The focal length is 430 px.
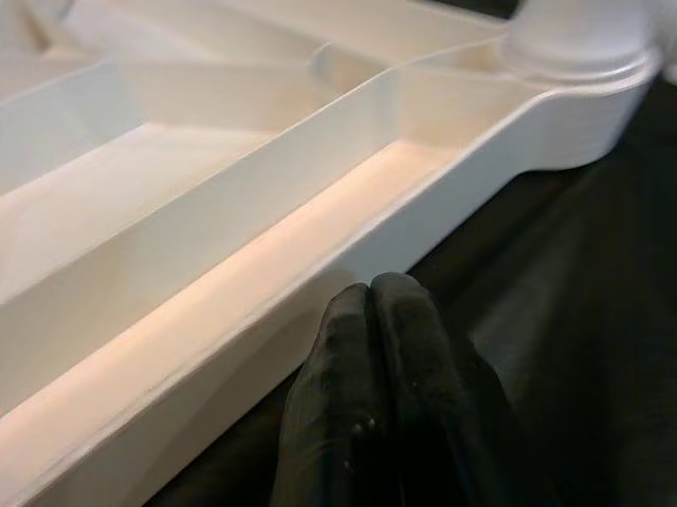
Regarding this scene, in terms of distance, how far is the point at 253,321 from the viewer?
0.298 ft

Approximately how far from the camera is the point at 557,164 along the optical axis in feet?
0.54

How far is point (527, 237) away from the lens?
151 millimetres

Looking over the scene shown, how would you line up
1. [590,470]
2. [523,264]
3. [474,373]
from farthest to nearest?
[523,264]
[590,470]
[474,373]

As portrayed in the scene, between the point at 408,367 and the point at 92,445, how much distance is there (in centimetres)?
5.7

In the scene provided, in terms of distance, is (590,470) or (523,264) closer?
(590,470)

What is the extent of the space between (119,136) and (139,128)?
10mm

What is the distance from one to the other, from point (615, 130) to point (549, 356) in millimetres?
92

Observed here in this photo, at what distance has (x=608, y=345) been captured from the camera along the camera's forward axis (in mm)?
126

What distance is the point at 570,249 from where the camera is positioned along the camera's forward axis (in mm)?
147

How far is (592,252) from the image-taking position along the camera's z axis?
0.15 metres

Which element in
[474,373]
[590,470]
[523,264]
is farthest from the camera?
[523,264]

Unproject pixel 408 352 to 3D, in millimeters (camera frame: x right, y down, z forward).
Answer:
(10, 15, 64)

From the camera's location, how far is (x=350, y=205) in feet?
0.53

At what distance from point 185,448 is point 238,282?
5.5cm

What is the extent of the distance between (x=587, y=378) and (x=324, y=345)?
0.09 metres

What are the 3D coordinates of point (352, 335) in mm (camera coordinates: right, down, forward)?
(2, 14, 69)

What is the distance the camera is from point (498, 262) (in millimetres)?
143

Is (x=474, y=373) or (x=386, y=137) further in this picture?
(x=386, y=137)

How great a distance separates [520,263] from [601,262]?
28mm

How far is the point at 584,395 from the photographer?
0.382 feet

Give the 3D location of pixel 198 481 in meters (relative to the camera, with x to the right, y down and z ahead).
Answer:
(-0.033, 0.054, 0.100)
